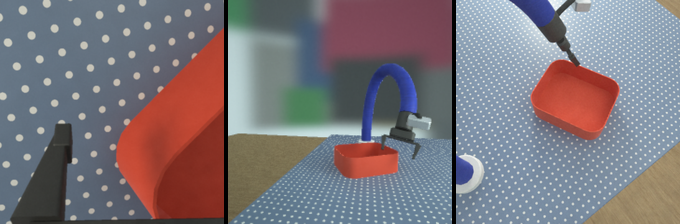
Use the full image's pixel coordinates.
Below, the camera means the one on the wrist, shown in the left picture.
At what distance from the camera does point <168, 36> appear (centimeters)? 18.5 centimeters
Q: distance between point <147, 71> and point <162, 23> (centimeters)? 3.8 centimeters
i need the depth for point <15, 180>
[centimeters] 17.3 centimeters
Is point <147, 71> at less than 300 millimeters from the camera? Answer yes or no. yes
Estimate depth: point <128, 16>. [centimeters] 17.1 centimeters
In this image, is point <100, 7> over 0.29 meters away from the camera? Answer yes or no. no
